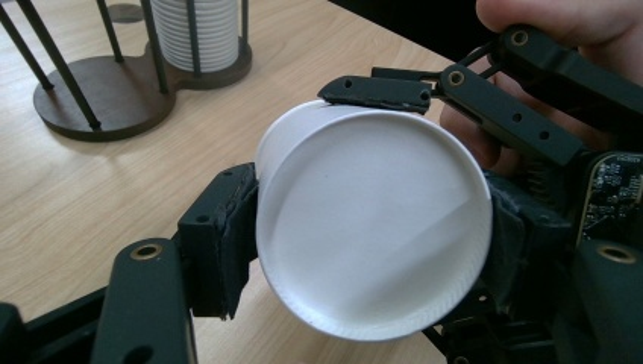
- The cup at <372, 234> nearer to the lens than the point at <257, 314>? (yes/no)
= yes
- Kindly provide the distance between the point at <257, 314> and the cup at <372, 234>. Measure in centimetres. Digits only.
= 14.4
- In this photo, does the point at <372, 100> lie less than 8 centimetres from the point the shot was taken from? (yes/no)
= no
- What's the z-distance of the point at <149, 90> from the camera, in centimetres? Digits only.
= 29.4
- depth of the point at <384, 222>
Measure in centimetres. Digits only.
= 8.4
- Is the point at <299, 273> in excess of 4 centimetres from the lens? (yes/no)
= yes
